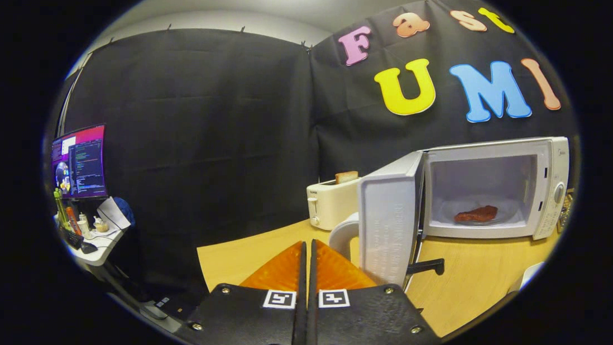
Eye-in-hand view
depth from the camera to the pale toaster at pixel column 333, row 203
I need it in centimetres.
About 54.8 cm.
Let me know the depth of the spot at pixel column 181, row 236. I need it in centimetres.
About 68.9 cm.
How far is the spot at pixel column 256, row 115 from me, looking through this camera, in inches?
About 36.4 in.
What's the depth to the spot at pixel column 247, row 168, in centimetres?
About 89.1 cm.
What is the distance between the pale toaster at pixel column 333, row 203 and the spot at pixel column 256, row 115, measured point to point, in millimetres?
About 695 mm.
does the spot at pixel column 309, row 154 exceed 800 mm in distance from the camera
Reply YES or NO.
YES.
